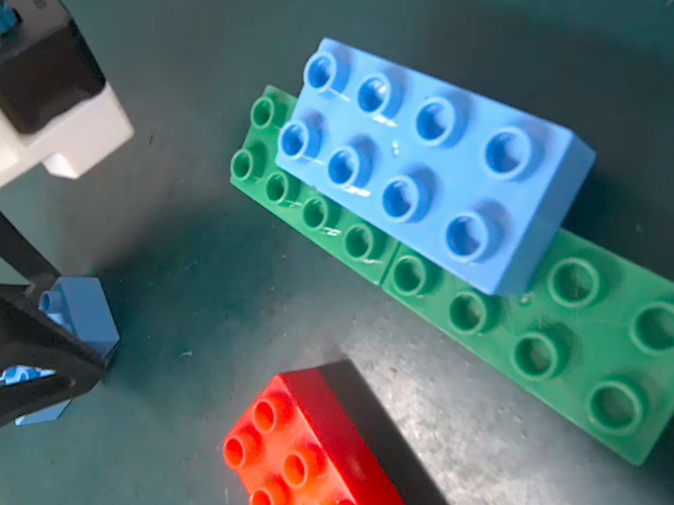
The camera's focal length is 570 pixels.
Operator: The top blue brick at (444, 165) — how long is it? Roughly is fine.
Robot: approximately 65 millimetres
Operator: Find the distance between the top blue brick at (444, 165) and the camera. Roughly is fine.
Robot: approximately 118 millimetres
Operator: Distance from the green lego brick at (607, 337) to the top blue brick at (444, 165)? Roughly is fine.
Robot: approximately 45 millimetres
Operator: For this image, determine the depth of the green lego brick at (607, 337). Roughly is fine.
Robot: approximately 113 millimetres
